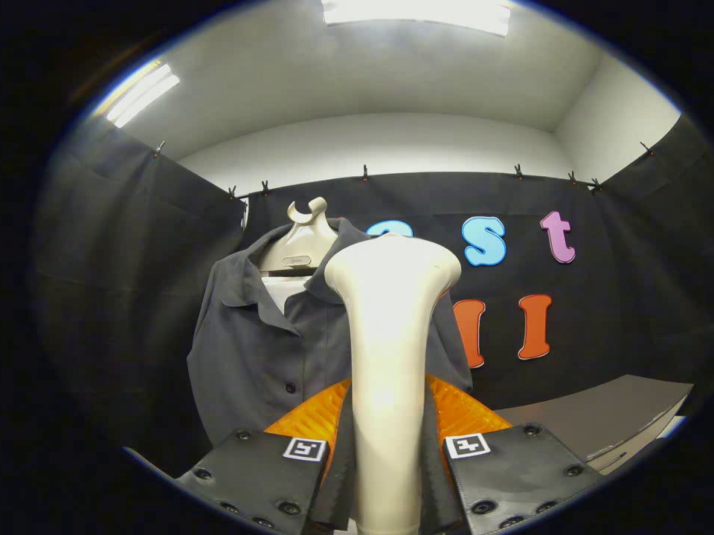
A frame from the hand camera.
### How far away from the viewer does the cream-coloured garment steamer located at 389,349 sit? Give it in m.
0.109 metres

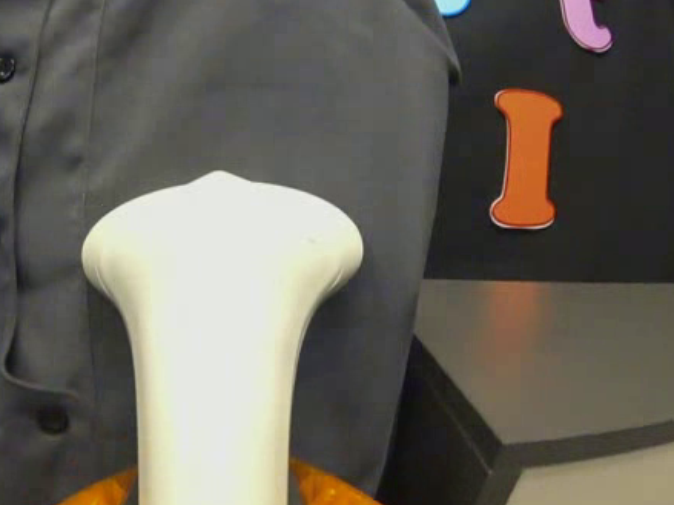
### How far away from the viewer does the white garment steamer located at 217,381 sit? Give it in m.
0.117 metres

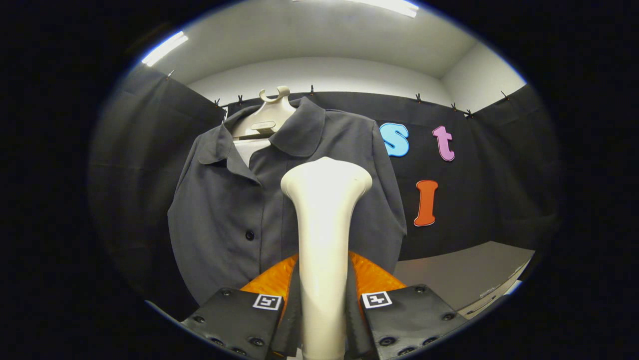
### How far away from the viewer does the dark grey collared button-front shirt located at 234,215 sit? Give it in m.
0.221 metres

